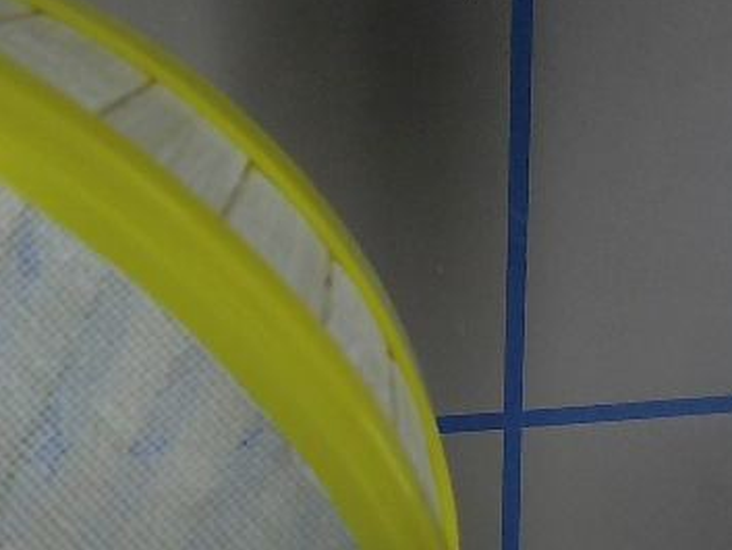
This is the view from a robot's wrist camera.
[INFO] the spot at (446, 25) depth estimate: 445 mm.
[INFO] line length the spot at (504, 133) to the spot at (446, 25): 58 mm.
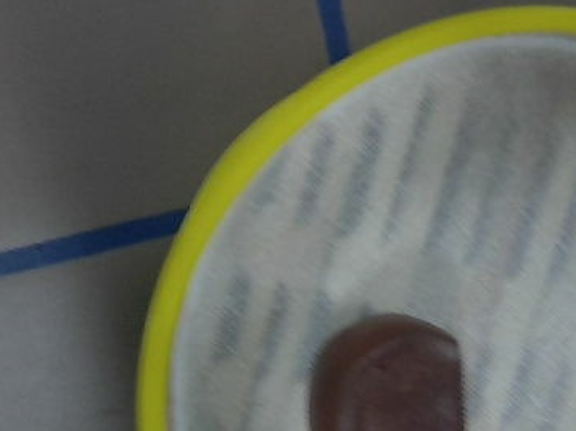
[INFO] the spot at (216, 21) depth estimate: 310 mm.
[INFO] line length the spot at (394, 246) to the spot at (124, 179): 130 mm.
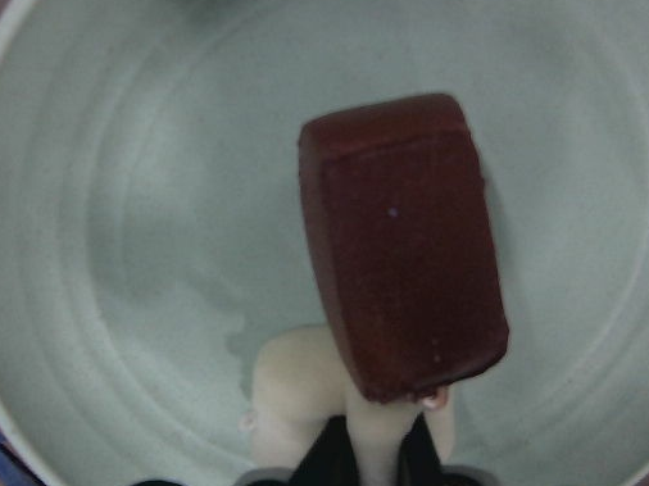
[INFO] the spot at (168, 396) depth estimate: 164 mm.
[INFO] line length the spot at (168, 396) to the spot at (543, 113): 124 mm.
